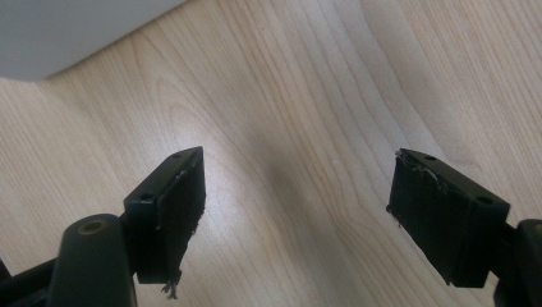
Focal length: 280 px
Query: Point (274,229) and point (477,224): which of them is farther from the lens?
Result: point (274,229)
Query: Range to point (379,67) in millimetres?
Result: 147 mm
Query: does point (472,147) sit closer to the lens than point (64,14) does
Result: no
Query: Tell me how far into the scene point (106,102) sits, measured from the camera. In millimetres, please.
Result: 148 mm
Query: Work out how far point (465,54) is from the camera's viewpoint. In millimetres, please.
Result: 146 mm
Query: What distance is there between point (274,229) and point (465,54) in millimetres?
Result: 139 mm
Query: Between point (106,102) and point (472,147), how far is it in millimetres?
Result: 198 mm
